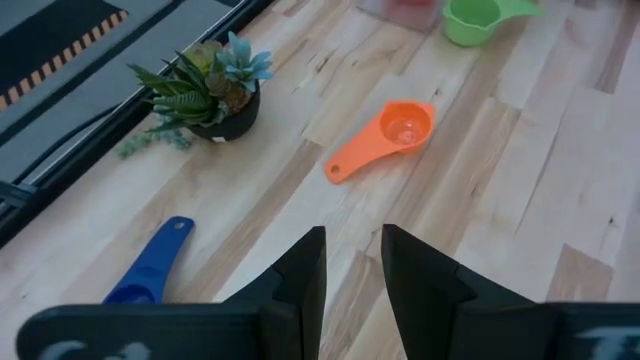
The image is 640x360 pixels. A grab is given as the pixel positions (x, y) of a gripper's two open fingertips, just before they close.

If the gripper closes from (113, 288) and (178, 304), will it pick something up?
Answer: Yes

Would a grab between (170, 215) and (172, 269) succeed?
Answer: No

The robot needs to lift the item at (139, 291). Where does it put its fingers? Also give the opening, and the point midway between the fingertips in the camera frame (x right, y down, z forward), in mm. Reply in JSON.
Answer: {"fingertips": [[130, 261], [188, 286]], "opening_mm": 69, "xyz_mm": [-163, 90, 319]}

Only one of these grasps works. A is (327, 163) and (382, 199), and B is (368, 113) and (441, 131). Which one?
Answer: B

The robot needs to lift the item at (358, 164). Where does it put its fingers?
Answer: [[359, 128], [407, 169]]

